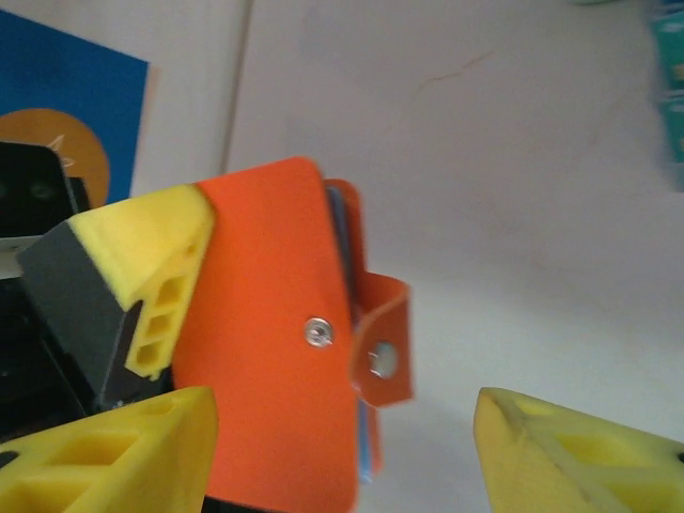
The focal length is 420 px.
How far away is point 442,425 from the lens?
304 millimetres

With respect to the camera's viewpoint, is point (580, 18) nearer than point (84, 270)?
No

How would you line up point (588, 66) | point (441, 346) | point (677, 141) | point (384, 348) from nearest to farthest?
1. point (384, 348)
2. point (677, 141)
3. point (588, 66)
4. point (441, 346)

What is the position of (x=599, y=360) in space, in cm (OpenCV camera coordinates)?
(14.2, 5.7, 22.9)

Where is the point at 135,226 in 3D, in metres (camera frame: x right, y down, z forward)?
(-0.061, -0.009, 0.123)

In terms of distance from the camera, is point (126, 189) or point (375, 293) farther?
point (126, 189)

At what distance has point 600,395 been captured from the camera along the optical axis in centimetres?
22.6

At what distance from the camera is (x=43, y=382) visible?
138 mm

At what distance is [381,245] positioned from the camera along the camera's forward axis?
0.38m

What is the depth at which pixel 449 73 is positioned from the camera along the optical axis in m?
0.33

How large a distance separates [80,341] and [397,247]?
26.8 centimetres

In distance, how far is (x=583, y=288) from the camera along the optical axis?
0.24 meters

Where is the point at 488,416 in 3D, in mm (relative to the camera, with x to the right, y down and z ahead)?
(31, 33, 86)

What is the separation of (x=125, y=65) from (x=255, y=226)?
635 millimetres

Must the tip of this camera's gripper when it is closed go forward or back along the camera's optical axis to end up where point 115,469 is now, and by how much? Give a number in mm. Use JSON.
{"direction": "back", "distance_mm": 34}

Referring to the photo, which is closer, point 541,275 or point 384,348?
point 384,348

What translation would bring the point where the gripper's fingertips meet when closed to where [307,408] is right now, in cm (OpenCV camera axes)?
(-1.1, 1.0, 2.8)

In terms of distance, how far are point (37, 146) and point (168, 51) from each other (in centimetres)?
55.5

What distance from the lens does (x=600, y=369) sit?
0.23 metres

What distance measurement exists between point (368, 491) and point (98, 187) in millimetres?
549

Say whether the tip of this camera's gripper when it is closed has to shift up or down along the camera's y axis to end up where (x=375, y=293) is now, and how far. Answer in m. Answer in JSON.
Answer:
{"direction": "up", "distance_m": 0.023}

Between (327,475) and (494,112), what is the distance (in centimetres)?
26.7

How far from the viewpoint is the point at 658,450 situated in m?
0.07

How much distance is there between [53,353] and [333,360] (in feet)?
0.33

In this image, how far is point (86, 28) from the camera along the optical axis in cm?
58.1

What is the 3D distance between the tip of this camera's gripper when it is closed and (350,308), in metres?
0.03

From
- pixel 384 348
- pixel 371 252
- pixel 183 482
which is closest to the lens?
pixel 183 482
